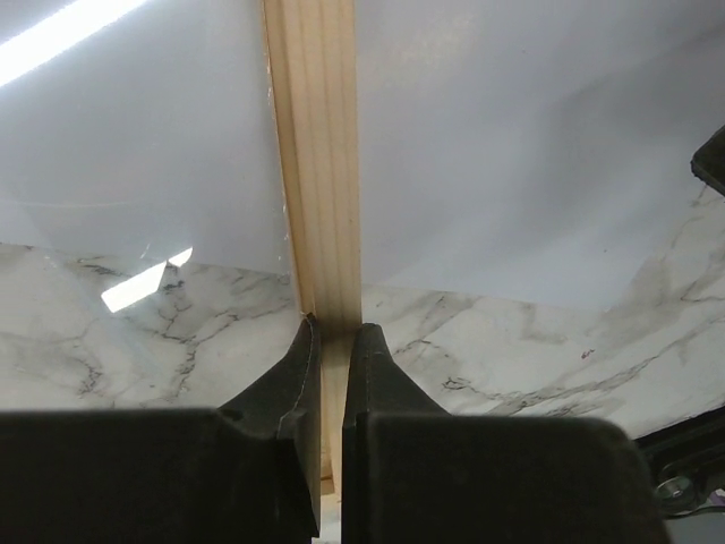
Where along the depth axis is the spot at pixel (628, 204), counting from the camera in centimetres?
around 16.8 cm
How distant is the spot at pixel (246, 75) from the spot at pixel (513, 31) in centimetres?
around 7.5 cm
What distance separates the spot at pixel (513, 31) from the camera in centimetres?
around 12.3 cm
